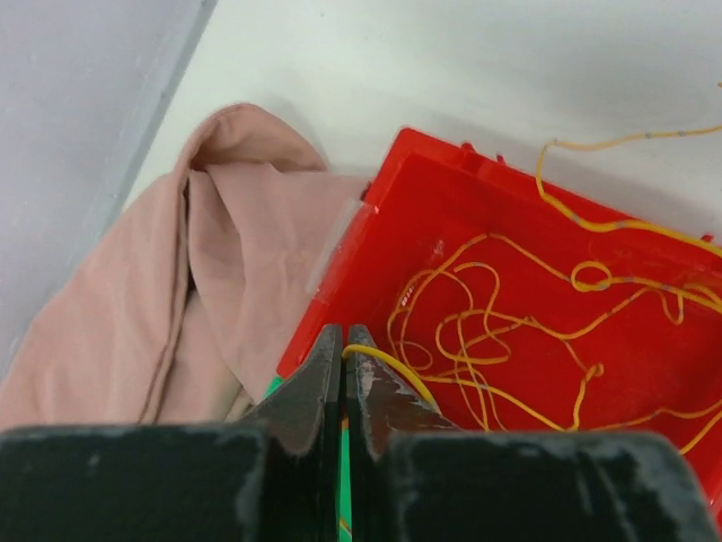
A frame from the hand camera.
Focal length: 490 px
Query: Which one is closer up, the surface at (x=55, y=82) or the surface at (x=266, y=233)?
Result: The surface at (x=266, y=233)
Query: Estimate how far from the lens the surface at (x=364, y=94) is.
Result: 12 in
Query: camera distance: the surface at (x=179, y=375) less than the surface at (x=619, y=353)?
Result: No
Query: What is the depth value of the surface at (x=170, y=236)?
Result: 10 in
Query: Compute the depth of the surface at (x=507, y=356) in camera coordinates.
Result: 10 in
